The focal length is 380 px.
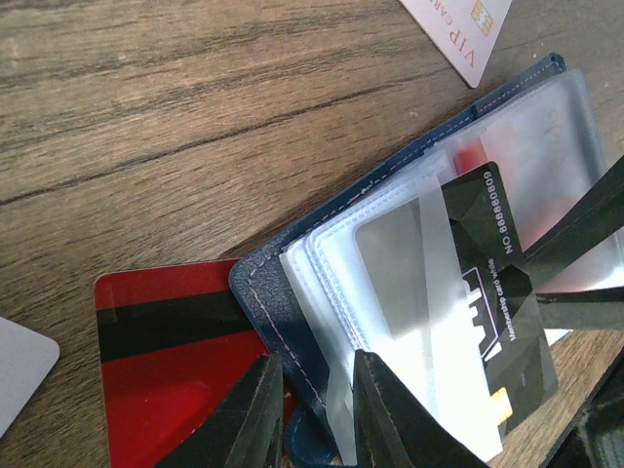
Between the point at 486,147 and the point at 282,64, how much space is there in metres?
0.079

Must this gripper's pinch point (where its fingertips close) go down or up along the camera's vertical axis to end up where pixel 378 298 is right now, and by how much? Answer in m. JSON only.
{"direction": "up", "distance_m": 0.019}

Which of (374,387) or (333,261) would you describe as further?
(333,261)

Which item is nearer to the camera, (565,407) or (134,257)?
(134,257)

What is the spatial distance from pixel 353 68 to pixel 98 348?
0.098 metres

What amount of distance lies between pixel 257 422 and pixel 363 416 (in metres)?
0.027

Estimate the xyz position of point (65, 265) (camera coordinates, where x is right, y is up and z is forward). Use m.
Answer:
(-0.050, -0.006, 0.075)

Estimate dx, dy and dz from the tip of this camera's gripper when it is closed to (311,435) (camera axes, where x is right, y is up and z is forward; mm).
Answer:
(-2, -18, 6)

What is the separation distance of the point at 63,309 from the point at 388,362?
0.077 m

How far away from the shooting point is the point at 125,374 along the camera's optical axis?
0.081 meters

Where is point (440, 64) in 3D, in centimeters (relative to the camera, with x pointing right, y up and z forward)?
(4.3, 6.0, 13.3)

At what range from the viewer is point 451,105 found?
0.136 metres

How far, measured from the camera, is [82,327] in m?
0.077

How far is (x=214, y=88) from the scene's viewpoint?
0.091 metres

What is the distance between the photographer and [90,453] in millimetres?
78

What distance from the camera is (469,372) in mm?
115

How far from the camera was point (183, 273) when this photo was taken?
0.285 ft

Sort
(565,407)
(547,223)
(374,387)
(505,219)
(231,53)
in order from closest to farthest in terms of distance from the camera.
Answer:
(374,387) < (231,53) < (505,219) < (547,223) < (565,407)

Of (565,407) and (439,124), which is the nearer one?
(439,124)

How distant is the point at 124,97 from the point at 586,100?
20.3cm

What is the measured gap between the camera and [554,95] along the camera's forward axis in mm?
167

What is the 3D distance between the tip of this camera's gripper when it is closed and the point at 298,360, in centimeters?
0.6

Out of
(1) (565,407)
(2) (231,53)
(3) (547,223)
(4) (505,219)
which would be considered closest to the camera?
(2) (231,53)

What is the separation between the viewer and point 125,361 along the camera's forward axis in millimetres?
81

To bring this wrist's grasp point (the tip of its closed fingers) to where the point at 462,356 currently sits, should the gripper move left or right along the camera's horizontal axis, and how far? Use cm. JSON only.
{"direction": "right", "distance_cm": 4.3}

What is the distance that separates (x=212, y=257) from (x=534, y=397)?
119 mm

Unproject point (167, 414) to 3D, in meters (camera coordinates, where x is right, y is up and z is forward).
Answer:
(-0.033, -0.040, 0.085)
